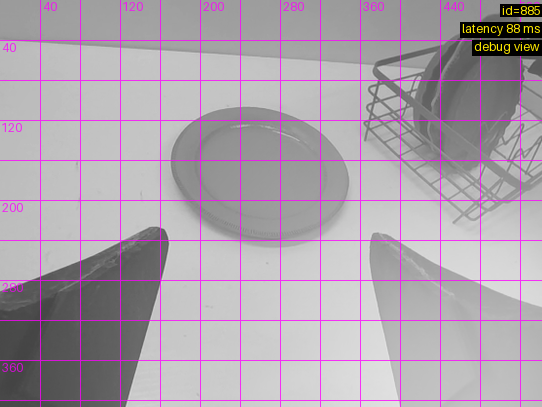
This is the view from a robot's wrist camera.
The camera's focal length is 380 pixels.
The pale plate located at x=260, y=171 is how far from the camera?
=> 0.477m
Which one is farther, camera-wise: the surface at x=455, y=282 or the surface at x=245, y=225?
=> The surface at x=245, y=225
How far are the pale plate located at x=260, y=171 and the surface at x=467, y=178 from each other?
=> 0.315m
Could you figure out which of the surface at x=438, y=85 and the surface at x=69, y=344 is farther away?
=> The surface at x=438, y=85
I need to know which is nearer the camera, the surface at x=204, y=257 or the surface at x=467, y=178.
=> The surface at x=204, y=257
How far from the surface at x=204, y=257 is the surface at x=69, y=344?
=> 0.313m
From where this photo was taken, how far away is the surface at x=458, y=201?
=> 0.527m
